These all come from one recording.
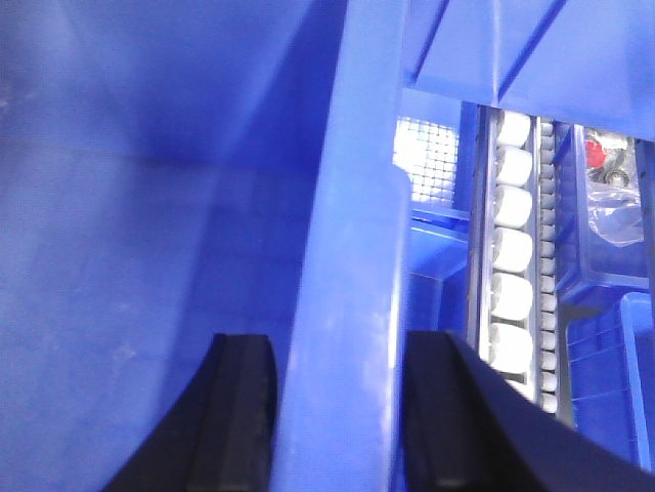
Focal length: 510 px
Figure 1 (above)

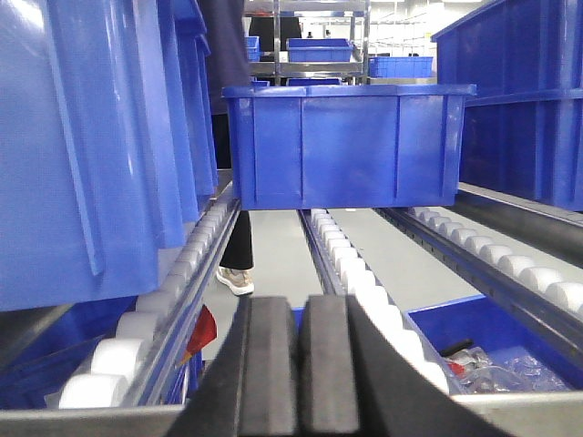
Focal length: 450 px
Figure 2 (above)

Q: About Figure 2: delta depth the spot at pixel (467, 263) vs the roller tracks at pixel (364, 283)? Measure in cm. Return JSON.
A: {"value_cm": 11.3}
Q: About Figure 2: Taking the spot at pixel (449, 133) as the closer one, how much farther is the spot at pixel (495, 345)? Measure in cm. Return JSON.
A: {"value_cm": 39.8}
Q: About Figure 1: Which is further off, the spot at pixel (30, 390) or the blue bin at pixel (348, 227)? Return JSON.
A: {"value": "spot at pixel (30, 390)"}
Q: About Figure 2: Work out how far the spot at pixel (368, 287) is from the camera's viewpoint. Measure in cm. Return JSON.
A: {"value_cm": 37.2}
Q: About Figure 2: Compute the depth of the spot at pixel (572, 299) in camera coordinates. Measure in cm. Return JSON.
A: {"value_cm": 33.7}
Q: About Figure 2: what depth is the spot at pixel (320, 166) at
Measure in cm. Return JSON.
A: {"value_cm": 64.0}
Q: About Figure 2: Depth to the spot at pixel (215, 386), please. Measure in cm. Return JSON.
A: {"value_cm": 7.9}
